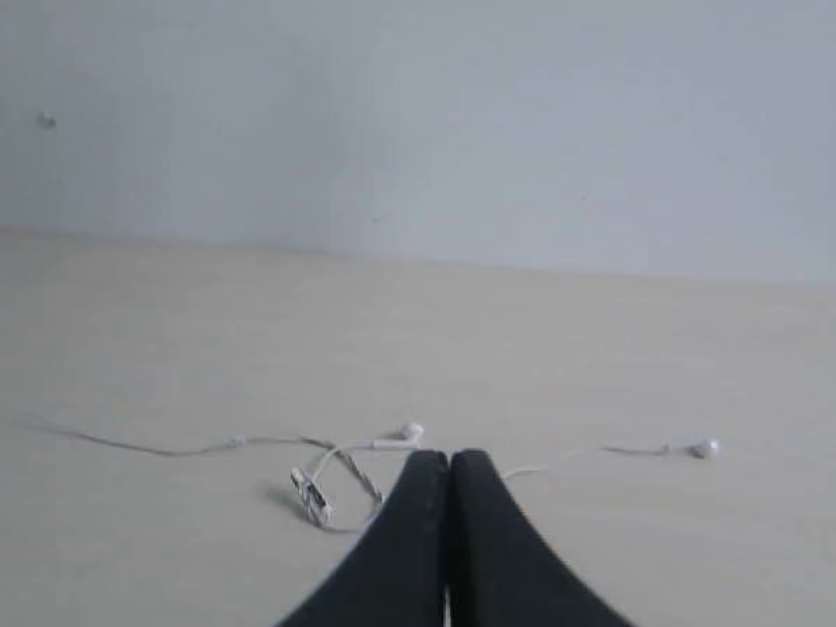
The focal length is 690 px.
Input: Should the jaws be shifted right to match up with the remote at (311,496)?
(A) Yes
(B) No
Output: (B)
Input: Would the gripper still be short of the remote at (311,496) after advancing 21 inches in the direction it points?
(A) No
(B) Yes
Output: (A)
